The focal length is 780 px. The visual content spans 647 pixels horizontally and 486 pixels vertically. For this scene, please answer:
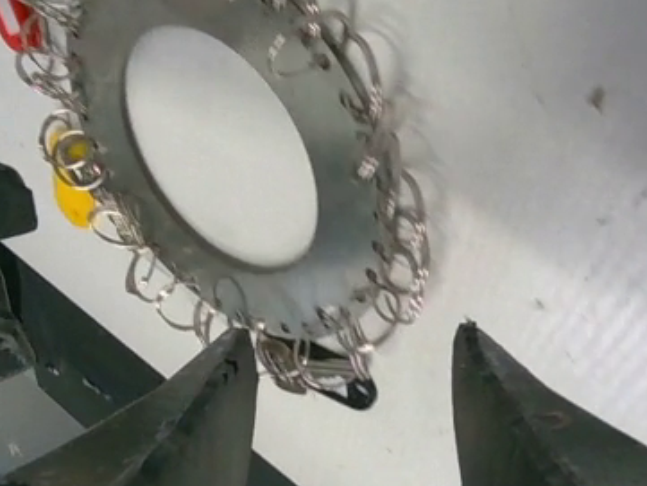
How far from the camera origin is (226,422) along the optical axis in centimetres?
10.2

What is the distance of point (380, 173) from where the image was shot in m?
0.212

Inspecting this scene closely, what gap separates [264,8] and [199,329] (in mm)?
157

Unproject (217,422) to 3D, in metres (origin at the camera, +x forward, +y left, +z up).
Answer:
(0.096, 0.013, -0.022)

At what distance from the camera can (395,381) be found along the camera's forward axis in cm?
25.8

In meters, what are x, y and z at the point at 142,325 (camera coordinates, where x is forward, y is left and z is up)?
(0.358, 0.082, -0.038)

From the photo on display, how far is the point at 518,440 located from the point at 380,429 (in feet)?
0.645

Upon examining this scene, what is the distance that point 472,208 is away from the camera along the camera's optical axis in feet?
0.653

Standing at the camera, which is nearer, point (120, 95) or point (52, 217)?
point (120, 95)

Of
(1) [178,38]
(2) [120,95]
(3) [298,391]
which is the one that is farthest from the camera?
(3) [298,391]

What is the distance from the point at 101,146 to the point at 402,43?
148 millimetres

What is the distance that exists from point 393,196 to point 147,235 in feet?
0.417

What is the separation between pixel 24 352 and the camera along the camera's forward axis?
0.511 feet

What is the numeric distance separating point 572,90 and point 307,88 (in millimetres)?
75

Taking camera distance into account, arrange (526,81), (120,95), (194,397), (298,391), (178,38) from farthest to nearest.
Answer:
(298,391) > (120,95) > (178,38) > (526,81) > (194,397)

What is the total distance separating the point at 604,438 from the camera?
0.290ft

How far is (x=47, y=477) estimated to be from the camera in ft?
0.258

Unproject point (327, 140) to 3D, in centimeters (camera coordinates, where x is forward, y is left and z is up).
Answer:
(21.8, -0.1, 2.9)

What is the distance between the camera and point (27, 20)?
0.920ft

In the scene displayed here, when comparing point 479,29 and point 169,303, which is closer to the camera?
point 479,29

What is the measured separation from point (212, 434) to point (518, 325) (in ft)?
0.441

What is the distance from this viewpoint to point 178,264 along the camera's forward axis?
0.305 metres

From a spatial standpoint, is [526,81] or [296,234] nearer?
[526,81]
